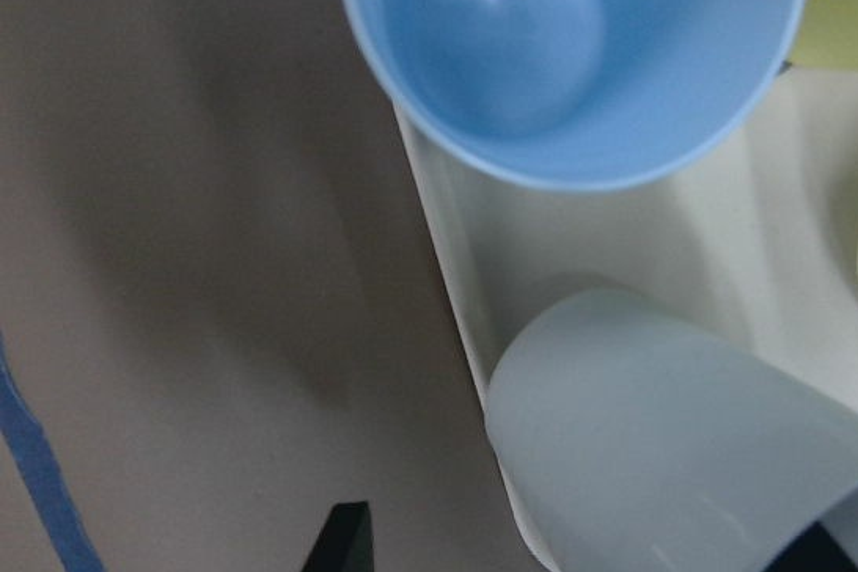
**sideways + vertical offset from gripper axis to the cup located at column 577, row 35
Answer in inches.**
0.2 in to the right; 4.4 in up.

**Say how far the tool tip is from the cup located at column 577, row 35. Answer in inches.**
4.8 in.

